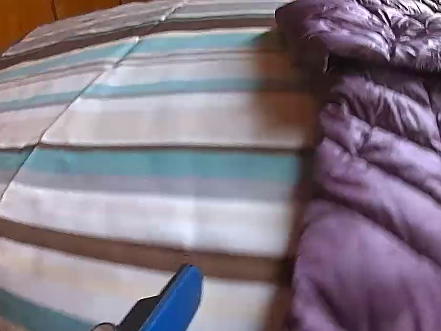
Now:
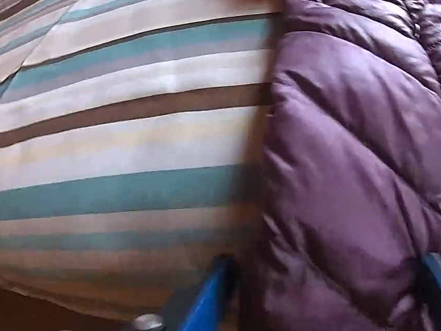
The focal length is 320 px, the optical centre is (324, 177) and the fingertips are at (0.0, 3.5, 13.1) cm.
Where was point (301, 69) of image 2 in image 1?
[323, 274]
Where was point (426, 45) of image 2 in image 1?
out of view
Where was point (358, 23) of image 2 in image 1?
[393, 197]
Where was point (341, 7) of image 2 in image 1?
[377, 165]
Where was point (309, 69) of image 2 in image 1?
[331, 275]
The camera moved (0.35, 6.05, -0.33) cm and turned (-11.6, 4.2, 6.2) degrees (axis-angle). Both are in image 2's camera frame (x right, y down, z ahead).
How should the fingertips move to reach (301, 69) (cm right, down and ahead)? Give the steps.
Match in image 1: (323, 274)
Lens distortion: small
Without the rotation = (323, 274) rotated by (11.6, -4.2, -6.2) degrees = (307, 207)
Disparity in y = 207 - 69 = 138 px
Pixels from centre = 207 - 177 = 30 px
Depth = (focal length * move down - pixels from centre * move ahead) / disparity = (320 * 6.05 - 30 * (-0.33)) / 138 = (1936 - (-9.9)) / 138 = 1945.9 / 138 = 14.1 cm
Right of the camera: about -1.0 cm
Down from the camera: about -5.0 cm
Offset = (right, down, depth) - fingertips = (-1.0, -5.0, 14.1) - (0.0, 3.5, 13.1) = (-1.0, -8.5, 1.0) cm
Would the fingertips close on that exact spot? no
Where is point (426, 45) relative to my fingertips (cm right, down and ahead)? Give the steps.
Match in image 1: out of view, so can't triangulate
Depth: about 17.4 cm
Right of the camera: about 6.1 cm
Down from the camera: about -8.0 cm
Offset = (right, down, depth) - fingertips = (6.1, -8.0, 17.4) - (0.0, 3.5, 13.1) = (6.1, -11.5, 4.3) cm
Would the fingertips close on that exact spot? no
